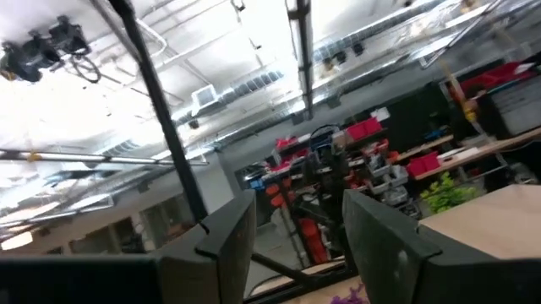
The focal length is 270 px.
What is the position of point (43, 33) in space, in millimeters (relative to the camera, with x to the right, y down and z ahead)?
(-2203, -1164, 2613)

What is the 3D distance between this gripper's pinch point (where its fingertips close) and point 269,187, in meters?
2.870

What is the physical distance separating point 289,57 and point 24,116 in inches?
141.22

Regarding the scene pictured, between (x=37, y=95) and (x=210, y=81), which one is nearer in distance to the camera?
(x=37, y=95)

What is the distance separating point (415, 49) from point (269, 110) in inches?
108.34

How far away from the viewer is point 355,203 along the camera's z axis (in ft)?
0.302

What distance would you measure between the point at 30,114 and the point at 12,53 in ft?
3.191

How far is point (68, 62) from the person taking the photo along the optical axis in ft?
9.587

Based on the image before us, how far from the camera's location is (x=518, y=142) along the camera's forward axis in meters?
2.080

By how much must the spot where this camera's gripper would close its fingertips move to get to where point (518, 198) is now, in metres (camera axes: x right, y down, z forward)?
(0.346, 0.046, 0.283)

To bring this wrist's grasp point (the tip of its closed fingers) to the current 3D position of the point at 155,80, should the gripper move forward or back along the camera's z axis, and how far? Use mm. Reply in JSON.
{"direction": "forward", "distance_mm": 706}

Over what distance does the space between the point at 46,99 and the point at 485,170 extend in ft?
15.999

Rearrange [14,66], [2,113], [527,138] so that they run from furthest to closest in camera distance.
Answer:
[2,113], [14,66], [527,138]

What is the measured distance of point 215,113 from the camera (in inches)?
189.14

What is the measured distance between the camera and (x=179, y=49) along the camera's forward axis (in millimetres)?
3448

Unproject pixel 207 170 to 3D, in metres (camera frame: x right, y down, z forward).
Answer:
(-1.304, 0.327, 5.532)

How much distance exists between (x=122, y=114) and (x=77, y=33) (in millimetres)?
1603

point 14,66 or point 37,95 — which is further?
point 37,95

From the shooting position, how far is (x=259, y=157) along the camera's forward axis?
536.7cm

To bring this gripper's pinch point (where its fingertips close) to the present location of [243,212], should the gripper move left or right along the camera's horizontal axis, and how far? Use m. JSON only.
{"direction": "left", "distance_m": 0.019}

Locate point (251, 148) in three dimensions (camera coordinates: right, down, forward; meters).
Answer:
(-0.407, -0.115, 5.423)

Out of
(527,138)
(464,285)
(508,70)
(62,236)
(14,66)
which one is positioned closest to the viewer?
(464,285)

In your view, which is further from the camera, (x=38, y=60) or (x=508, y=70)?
(x=508, y=70)

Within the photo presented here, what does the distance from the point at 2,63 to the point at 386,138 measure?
366.6 centimetres

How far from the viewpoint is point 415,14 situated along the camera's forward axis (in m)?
3.972

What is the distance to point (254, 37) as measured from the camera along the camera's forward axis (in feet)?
11.790

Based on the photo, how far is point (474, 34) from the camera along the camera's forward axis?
4619 mm
